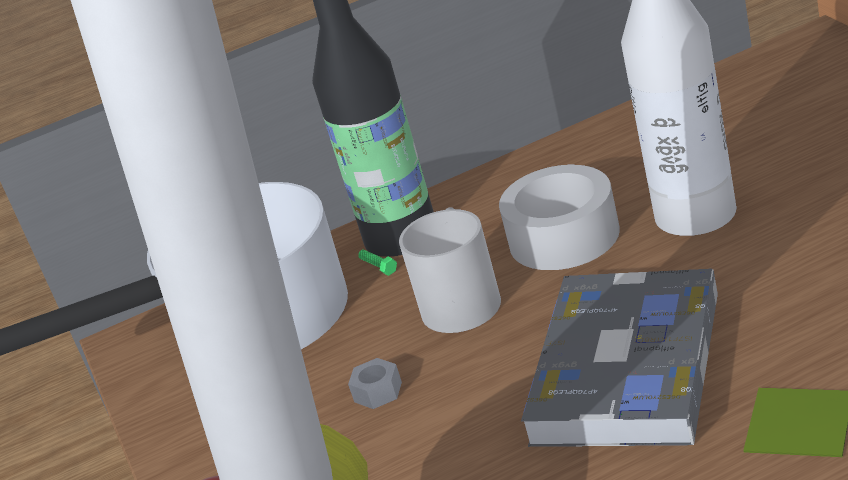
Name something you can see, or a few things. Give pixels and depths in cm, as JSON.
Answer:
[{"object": "tile", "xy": [798, 422], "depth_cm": 111.0}, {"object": "bolt", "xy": [379, 262], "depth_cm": 142.3}]

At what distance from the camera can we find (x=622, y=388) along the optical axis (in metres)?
1.153

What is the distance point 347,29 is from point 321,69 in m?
0.045

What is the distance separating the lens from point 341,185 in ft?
5.687

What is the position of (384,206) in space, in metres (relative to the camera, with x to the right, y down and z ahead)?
(-0.038, -0.032, 1.416)

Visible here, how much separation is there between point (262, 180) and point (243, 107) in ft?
0.307

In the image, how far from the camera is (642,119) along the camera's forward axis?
1308 millimetres

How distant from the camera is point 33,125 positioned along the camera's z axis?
420.6 centimetres

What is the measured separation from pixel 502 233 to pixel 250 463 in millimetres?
578

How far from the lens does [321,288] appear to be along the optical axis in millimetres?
1351

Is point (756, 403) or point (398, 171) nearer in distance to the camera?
point (756, 403)

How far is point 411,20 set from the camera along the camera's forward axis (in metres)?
1.678

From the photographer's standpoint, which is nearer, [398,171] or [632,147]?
[398,171]

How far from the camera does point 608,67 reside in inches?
71.20

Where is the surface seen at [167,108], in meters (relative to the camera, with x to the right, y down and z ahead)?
(-0.134, -0.069, 0.771)

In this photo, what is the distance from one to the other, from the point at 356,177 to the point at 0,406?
6.153 feet

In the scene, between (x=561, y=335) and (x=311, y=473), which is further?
(x=561, y=335)

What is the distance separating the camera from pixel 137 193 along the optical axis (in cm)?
81.2
